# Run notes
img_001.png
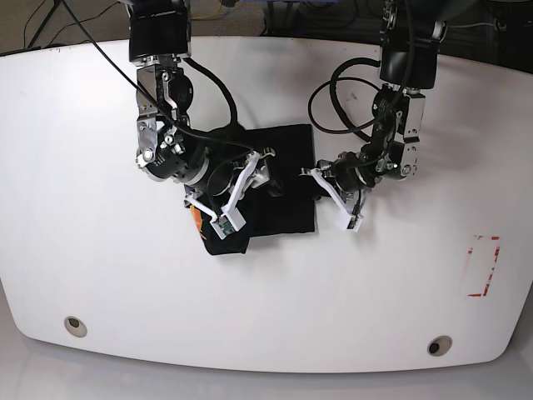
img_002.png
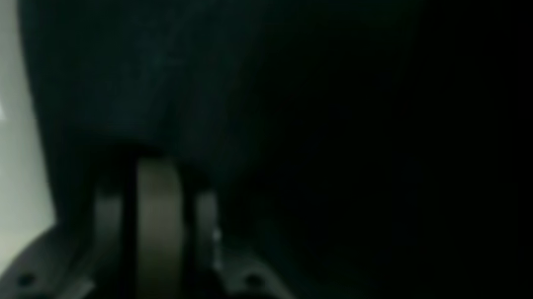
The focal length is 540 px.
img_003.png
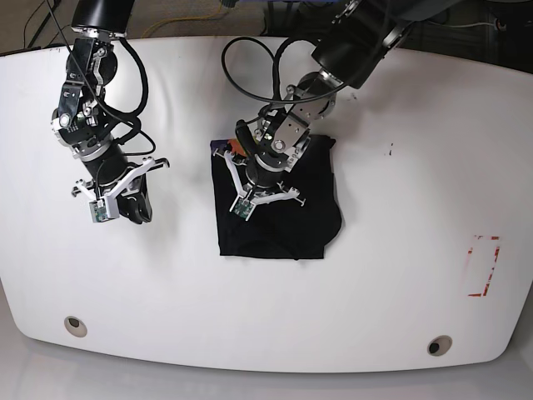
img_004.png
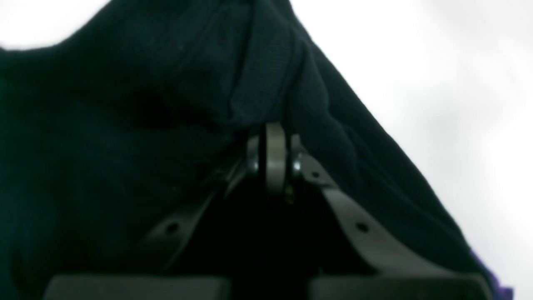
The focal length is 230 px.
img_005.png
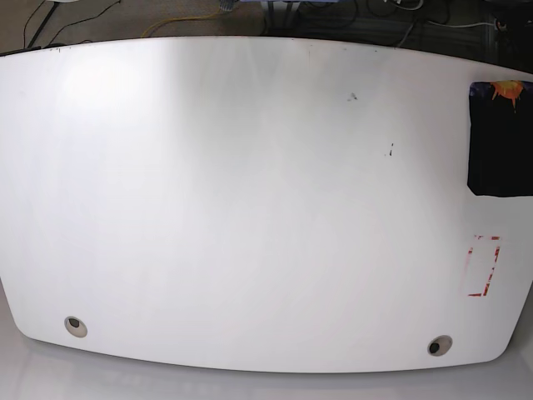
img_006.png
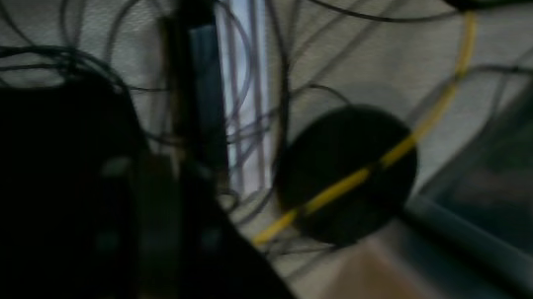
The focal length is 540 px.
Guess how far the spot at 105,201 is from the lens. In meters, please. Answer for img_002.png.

The camera is 0.086 m from the spot at 105,201.

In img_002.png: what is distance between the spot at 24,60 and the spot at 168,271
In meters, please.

About 0.048 m, straight-line.

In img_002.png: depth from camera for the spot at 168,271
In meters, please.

It's about 0.087 m away.

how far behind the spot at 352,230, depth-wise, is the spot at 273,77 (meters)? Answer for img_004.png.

0.061 m, approximately.

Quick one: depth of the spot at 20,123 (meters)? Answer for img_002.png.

It's roughly 0.097 m from the lens.

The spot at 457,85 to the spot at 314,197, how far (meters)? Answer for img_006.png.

About 0.257 m apart.

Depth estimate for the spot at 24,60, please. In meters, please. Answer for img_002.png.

0.097 m, roughly.

